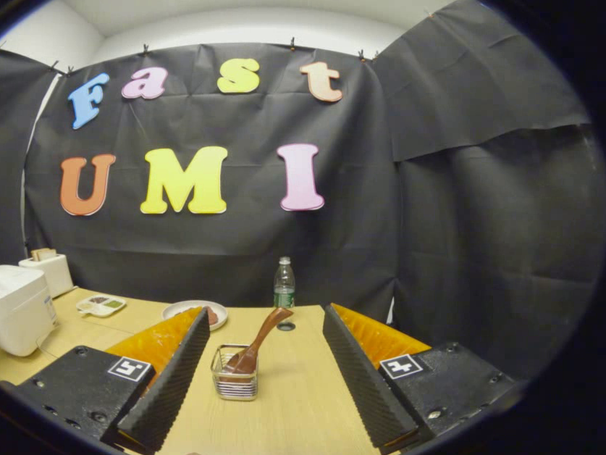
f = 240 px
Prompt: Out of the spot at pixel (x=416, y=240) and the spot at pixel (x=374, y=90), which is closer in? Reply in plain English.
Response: It looks like the spot at pixel (x=416, y=240) is nearer.

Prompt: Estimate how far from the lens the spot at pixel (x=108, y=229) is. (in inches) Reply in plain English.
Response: It's 27.2 inches away.

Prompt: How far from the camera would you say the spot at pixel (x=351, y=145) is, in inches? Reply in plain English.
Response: Roughly 37.7 inches from the viewpoint.

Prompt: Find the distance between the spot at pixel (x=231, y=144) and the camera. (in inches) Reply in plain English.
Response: 33.9 inches, roughly.

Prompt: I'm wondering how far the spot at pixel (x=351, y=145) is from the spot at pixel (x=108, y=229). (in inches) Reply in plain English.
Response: I get 44.2 inches.

